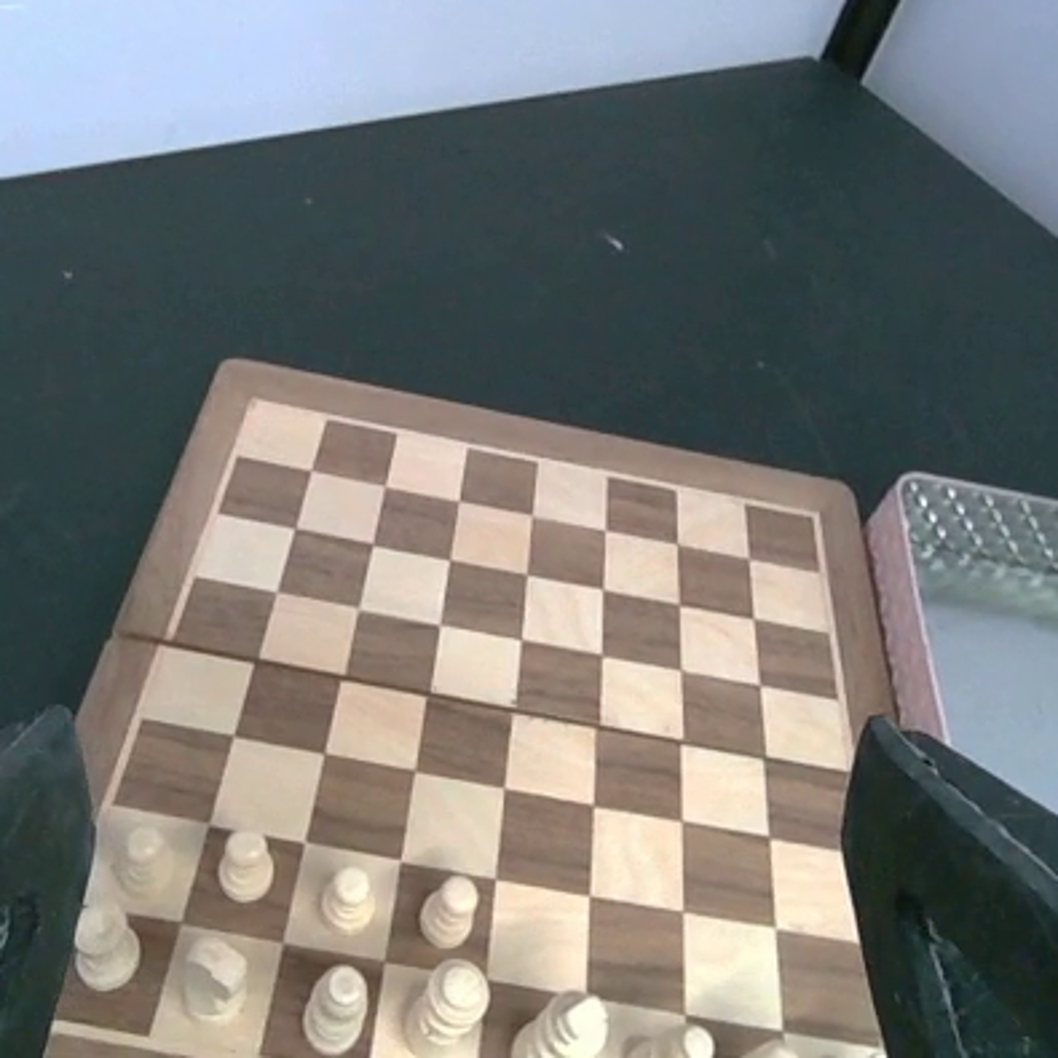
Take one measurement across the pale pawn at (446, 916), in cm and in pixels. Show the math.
True size ≈ 2.0 cm
Opposite edges: (439, 947), (456, 877)
Size in the image = √((456 − 439)² + (947 − 877)²) = 72 px
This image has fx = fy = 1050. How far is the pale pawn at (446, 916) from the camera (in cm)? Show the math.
Distance = focal length × true size / size in the image = 1050 × 2.0 / 72 = 29.2 cm
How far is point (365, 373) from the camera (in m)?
0.50
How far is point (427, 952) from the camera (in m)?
0.31
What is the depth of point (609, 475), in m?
0.45
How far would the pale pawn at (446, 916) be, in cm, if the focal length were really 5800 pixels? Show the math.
Distance = focal length × true size / size in the image = 5800 × 2.0 / 72 = 161.1 cm
